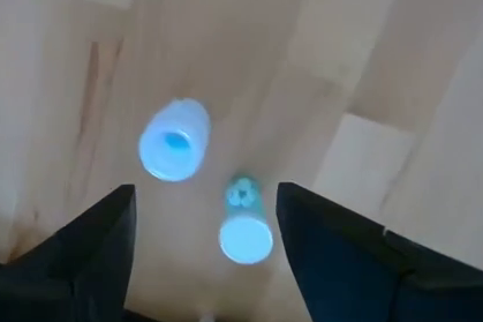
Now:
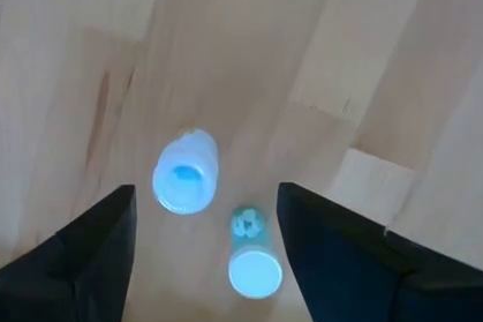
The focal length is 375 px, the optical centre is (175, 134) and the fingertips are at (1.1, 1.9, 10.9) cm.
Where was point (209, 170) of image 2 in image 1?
[199, 138]
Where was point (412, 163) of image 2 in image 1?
[410, 127]
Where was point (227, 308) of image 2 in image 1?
[224, 275]
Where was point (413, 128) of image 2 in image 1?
[411, 91]
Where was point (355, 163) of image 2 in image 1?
[351, 128]
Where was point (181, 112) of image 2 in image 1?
[172, 81]
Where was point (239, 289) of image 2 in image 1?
[230, 255]
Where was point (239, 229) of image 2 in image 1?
[233, 198]
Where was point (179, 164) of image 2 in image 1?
[165, 130]
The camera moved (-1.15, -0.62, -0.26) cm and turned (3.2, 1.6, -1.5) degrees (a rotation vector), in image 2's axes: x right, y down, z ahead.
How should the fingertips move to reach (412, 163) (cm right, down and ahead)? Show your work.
In image 1: (410, 127)
Lens distortion: small
Corrected for the turn = (410, 127) rotated by (-3.2, -1.6, 1.5) degrees = (396, 154)
Disparity in x = 396 − 412 = -16 px
Pixels from centre = 396 − 175 = 221 px
Depth = (focal length × move right − pixels from centre × move ahead) ÷ disparity = (375 × (-1.15) − 221 × (-0.26)) ÷ (-16) = (-431.25 − (-57.46)) ÷ (-16) = -373.79 ÷ (-16) = 23.4 cm
Right of the camera = (x − centre x) × depth ÷ focal length = (412 − 175) × 23.4 ÷ 375 = 14.8 cm
Down from the camera = (y − centre y) × depth ÷ focal length = (163 − 134) × 23.4 ÷ 375 = 1.8 cm
Offset = (right, down, depth) − fingertips = (14.8, 1.8, 23.4) − (1.1, 1.9, 10.9) = (13.7, -0.1, 12.5) cm
Between the fingers? no
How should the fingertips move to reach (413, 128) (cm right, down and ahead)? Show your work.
In image 1: (411, 91)
Lens distortion: small
Corrected for the turn = (411, 91) rotated by (-3.2, -1.6, 1.5) degrees = (396, 119)
Disparity in x = 396 − 413 = -17 px
Pixels from centre = 396 − 175 = 221 px
Depth = (focal length × move right − pixels from centre × move ahead) ÷ disparity = (375 × (-1.15) − 221 × (-0.26)) ÷ (-17) = (-431.25 − (-57.46)) ÷ (-17) = -373.79 ÷ (-17) = 22.0 cm
Right of the camera = (x − centre x) × depth ÷ focal length = (413 − 175) × 22.0 ÷ 375 = 14.0 cm
Down from the camera = (y − centre y) × depth ÷ focal length = (128 − 134) × 22.0 ÷ 375 = -0.4 cm
Offset = (right, down, depth) − fingertips = (14.0, -0.4, 22.0) − (1.1, 1.9, 10.9) = (12.9, -2.3, 11.1) cm
Between the fingers? no
